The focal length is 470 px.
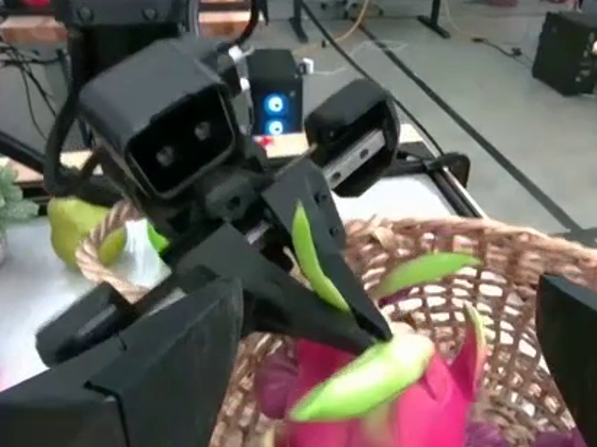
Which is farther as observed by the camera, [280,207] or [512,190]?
[512,190]

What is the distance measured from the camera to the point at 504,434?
1.135 feet

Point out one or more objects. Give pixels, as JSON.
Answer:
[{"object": "pink dragon fruit", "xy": [389, 410]}]

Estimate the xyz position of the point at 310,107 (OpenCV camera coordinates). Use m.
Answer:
(0.085, -0.724, 2.945)

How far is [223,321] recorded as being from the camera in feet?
0.29

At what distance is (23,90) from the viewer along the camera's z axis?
1.70 meters

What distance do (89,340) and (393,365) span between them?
0.368 ft

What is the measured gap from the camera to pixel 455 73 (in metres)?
3.47

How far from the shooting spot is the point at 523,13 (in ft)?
14.82

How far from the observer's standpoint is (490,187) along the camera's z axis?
224.0 cm

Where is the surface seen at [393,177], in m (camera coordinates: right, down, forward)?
(0.154, -0.075, 0.744)

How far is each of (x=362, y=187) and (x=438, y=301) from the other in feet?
0.49

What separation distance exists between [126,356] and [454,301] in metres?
0.32

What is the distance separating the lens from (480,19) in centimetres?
432.2

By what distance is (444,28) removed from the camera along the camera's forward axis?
4.17 meters

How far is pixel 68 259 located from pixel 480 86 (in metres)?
3.28

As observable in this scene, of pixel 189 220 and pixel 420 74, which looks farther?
pixel 420 74

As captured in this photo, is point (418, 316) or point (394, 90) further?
point (394, 90)
